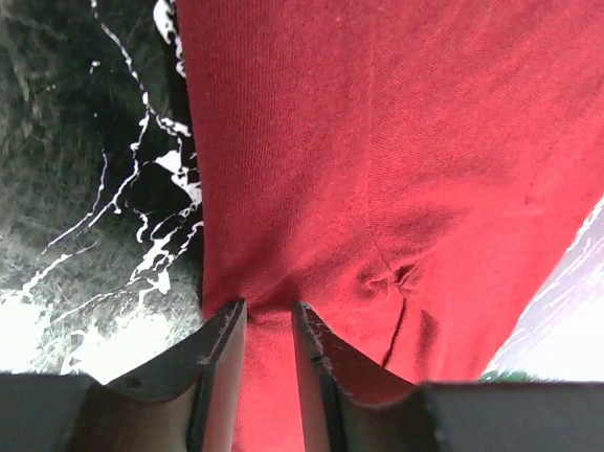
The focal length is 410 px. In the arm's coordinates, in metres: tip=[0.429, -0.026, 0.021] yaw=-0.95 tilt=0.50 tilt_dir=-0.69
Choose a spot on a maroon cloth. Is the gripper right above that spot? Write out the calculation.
Maroon cloth: pixel (400, 152)
Going straight down, the gripper lands at: (261, 301)
Offset right in the picture ≈ 0.056 m
Offset up in the picture ≈ 0.046 m
Picture right, in the arm's axes = (cos(yaw), sin(yaw)) = (cos(-0.95), sin(-0.95)) = (0.582, -0.813)
Picture up, in the arm's axes = (-sin(yaw), cos(yaw)) = (0.813, 0.582)
Move = offset right · picture right + offset up · picture up = 0.056 · (0.582, -0.813) + 0.046 · (0.813, 0.582) = (0.070, -0.019) m
Goal = tip + move = (0.429, -0.026) + (0.070, -0.019) = (0.499, -0.045) m
Length of the move = √(0.070² + (-0.019)²) = 0.073 m
Lined up (within 0.02 m)? 0.073 ≥ 0.02, so no
